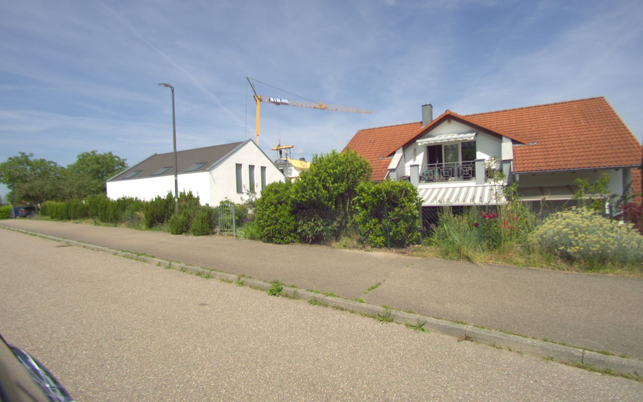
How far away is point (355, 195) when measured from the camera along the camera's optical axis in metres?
10.5

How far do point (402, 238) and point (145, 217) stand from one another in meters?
14.3

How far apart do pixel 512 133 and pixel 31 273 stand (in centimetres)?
1907

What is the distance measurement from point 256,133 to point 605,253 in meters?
43.2

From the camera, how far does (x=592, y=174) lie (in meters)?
14.3

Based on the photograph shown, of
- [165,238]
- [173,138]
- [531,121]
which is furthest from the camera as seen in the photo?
[531,121]

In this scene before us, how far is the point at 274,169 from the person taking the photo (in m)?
31.8

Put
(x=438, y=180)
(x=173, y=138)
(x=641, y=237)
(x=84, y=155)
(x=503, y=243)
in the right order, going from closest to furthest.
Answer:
(x=641, y=237), (x=503, y=243), (x=173, y=138), (x=438, y=180), (x=84, y=155)

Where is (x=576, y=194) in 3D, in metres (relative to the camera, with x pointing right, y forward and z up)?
(8.66, 11.94, 0.21)

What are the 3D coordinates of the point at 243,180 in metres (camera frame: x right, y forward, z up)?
(-6.32, 27.89, 1.61)

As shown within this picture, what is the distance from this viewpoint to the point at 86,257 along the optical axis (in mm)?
10273

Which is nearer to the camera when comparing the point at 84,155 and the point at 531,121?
the point at 531,121

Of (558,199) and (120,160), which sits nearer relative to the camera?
(558,199)

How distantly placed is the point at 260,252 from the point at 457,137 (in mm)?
10785

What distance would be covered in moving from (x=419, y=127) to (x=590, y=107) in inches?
325

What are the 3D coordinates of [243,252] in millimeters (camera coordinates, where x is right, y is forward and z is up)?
(-2087, 9162, -1337)

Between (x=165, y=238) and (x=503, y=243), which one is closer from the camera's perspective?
(x=503, y=243)

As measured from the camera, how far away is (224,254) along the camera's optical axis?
894 cm

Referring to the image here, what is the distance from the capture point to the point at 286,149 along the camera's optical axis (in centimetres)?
4666

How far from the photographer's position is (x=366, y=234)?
896 centimetres

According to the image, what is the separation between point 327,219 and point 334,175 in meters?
1.23

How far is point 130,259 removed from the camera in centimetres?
939

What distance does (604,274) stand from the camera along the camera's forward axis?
5.76 meters
